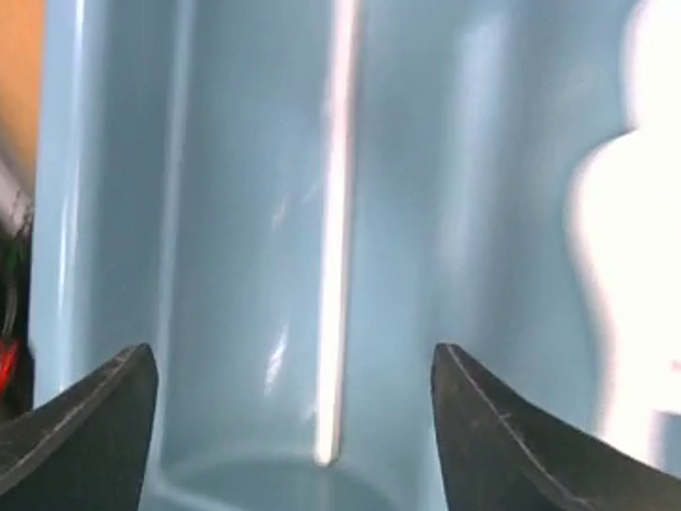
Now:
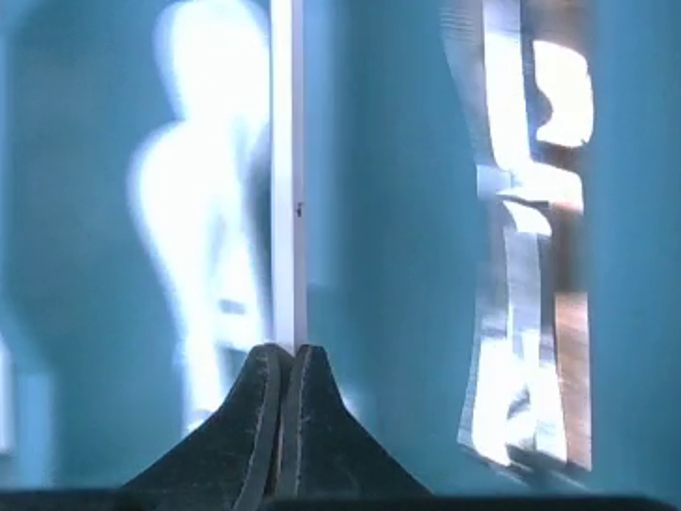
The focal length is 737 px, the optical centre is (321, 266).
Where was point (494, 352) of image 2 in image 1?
out of view
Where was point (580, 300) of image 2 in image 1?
out of view
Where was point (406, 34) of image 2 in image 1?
out of view
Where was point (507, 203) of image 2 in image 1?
out of view
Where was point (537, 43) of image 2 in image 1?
out of view
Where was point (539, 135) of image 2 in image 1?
out of view
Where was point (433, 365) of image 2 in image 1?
out of view
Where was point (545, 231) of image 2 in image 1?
out of view
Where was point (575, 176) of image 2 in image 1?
out of view
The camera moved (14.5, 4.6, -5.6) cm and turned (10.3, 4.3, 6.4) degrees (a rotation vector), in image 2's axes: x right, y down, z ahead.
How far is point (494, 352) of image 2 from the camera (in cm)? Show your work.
Match in image 1: out of view, so can't triangulate
Depth by eye ~ 26.1 cm
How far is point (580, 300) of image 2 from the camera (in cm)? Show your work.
Match in image 1: out of view, so can't triangulate
Depth by eye ~ 25.2 cm
